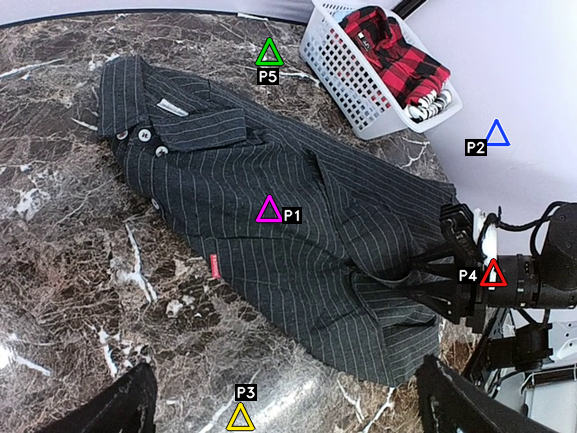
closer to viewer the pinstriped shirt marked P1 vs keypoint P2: pinstriped shirt marked P1
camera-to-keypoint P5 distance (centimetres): 43.4
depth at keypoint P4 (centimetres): 25.3
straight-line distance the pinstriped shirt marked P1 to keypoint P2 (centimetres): 59.8
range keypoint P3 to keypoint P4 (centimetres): 27.7
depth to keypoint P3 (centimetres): 23.9
